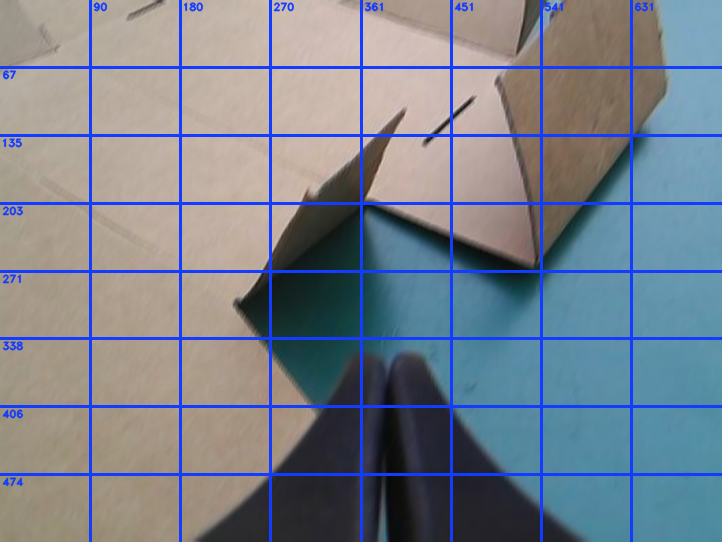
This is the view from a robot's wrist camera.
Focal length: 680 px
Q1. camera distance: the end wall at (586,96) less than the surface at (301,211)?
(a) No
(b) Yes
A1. a

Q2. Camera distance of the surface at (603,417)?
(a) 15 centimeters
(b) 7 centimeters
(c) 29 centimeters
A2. c

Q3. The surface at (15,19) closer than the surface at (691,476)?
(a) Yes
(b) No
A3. b

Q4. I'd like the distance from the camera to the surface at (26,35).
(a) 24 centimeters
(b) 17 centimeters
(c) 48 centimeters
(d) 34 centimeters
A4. c

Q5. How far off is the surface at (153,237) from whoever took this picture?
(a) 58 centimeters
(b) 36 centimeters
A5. b

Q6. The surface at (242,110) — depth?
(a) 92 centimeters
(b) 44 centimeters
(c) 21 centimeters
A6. b

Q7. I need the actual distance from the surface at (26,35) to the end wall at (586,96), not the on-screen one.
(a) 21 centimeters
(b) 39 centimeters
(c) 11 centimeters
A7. b

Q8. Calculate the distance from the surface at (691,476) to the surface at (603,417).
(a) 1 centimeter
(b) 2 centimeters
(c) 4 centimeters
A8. c

